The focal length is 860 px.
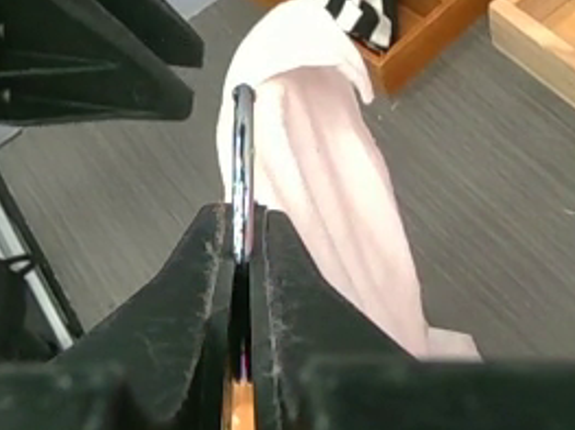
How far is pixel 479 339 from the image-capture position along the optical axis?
648 millimetres

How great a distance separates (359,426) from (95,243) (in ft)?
2.502

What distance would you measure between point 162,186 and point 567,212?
0.352 meters

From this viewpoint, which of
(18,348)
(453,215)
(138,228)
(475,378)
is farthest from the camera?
(138,228)

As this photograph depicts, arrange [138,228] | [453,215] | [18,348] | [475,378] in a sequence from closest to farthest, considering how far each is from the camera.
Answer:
[475,378] < [18,348] < [453,215] < [138,228]

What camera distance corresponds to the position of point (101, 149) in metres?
0.834

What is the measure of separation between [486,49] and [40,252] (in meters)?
0.449

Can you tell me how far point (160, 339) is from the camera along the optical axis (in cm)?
8.8

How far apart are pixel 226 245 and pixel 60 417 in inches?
3.37

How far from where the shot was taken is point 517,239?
26.69 inches

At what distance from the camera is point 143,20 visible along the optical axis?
0.352 meters

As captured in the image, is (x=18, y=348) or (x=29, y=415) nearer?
(x=29, y=415)

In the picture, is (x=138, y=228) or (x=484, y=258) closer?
(x=484, y=258)

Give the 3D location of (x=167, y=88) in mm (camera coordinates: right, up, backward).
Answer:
(-47, 50, -333)

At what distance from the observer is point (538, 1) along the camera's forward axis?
29.19 inches

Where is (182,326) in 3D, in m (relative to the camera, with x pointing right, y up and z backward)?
(-0.011, -0.012, -0.092)

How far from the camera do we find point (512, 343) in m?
0.641

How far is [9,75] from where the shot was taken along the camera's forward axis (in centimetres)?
31.4

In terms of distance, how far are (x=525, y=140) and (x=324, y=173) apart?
1.698 feet

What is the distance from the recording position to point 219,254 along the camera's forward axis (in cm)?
12.1

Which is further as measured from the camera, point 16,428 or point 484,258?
point 484,258

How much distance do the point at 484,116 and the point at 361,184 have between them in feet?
1.697

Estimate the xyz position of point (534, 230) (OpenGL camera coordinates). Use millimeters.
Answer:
(191, -11, -678)
